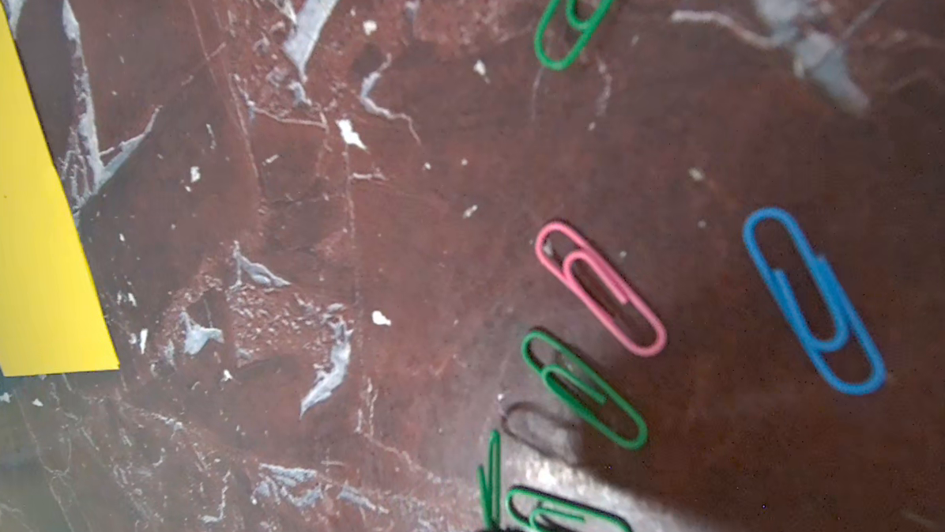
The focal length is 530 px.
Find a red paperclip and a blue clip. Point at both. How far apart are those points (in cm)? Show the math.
Red paperclip: at (580, 252), depth ≈ 9.5 cm
Blue clip: at (848, 328), depth ≈ 7.6 cm
Offset in the image plane ≈ 3.7 cm
Depth offset = 9.5 - 7.6 = 1.9 cm
Total distance = √(offset in the image plane² + depth offset²) = √(3.7² + 1.9²) = 4.2 cm
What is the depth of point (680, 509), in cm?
9.6
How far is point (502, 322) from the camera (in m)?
0.109
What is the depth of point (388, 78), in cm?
11.0
